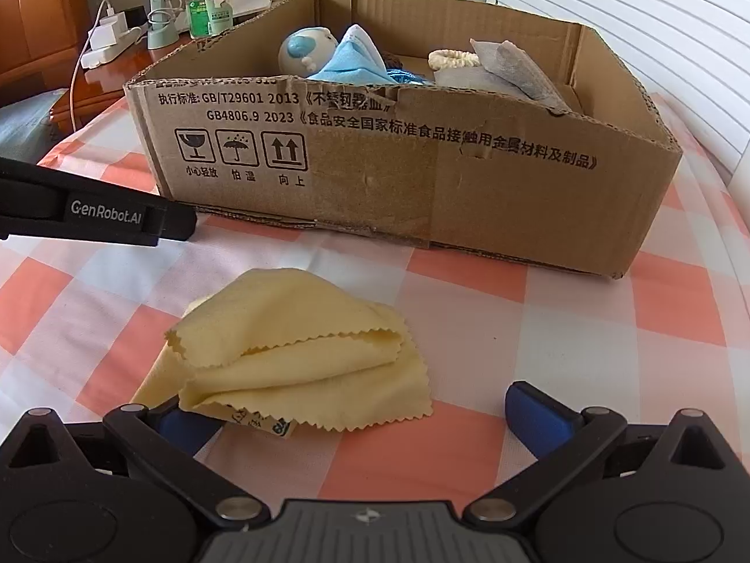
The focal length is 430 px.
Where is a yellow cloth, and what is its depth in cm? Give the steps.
Pixel: (283, 345)
Endpoints: (281, 418), (296, 269)
Size in pixels = sqrt((296 - 281)^2 + (418 - 269)^2) = 150 px
True size: about 4.5 cm
Distance from the camera = focal length * true size / size in pixels = 430 * 4.5 / 150 = 12.9 cm
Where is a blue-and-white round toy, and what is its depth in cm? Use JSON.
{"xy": [306, 50], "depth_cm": 25.8}
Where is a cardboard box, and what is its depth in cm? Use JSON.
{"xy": [418, 164], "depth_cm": 17.0}
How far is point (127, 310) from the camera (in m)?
0.182
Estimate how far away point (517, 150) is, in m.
0.153
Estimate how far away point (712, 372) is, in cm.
15.0
